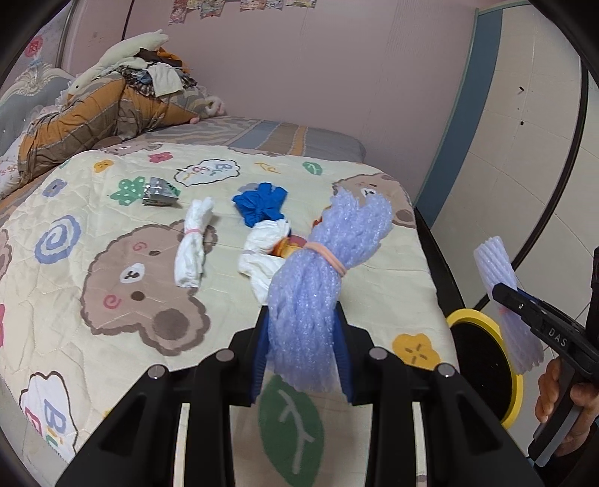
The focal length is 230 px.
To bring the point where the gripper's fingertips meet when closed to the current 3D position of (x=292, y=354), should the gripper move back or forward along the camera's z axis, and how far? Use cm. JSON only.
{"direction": "back", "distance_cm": 2.4}

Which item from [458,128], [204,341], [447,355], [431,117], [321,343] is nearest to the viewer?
[321,343]

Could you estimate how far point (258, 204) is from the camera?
14.47 inches

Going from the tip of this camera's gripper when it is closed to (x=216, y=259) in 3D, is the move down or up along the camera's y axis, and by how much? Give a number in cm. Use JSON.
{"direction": "up", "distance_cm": 2.8}

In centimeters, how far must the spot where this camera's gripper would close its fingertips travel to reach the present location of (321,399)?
10.7

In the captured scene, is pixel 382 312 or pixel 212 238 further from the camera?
pixel 212 238

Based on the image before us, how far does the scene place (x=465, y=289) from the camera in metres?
0.952

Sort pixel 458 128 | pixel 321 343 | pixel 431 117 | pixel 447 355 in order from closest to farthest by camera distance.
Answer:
pixel 321 343
pixel 447 355
pixel 458 128
pixel 431 117

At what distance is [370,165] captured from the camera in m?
1.621

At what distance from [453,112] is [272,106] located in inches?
53.69

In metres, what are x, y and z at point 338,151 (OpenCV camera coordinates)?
(0.187, -0.502, 1.036)

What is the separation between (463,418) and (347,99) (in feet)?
5.740

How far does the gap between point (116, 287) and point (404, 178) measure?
1.891 m

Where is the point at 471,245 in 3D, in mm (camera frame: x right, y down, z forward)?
(907, -49, 970)

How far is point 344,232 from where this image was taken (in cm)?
13.0

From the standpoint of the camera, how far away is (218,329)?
0.212 metres

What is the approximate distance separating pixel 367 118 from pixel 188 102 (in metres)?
1.207

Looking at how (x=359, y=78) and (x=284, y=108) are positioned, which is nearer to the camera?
(x=359, y=78)

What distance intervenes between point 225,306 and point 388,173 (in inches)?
68.67

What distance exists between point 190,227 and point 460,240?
4.339ft

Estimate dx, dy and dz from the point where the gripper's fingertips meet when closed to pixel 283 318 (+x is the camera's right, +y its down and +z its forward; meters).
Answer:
(-0.008, -0.004, -0.022)

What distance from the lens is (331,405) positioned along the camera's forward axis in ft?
0.569

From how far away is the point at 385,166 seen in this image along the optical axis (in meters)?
1.610

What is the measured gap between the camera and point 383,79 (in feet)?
3.872

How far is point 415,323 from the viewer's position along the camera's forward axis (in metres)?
0.272

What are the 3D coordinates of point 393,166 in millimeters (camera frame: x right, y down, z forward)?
(729, -689, 1593)

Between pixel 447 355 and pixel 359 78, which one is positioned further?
pixel 359 78
